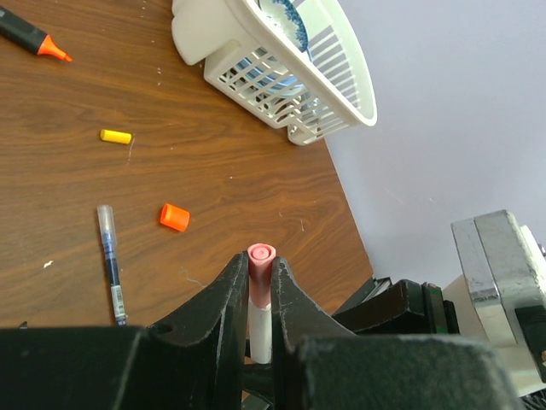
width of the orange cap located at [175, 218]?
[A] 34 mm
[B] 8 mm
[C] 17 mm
[A] 34 mm
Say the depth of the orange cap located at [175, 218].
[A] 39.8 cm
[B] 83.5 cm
[A] 39.8 cm
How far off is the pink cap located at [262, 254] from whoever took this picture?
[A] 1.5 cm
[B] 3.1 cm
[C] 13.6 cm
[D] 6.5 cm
[C] 13.6 cm
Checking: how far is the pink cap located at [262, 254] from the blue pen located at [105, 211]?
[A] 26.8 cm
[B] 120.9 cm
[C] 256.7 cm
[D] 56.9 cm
[A] 26.8 cm
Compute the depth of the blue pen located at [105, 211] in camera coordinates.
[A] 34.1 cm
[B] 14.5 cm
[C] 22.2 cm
[A] 34.1 cm
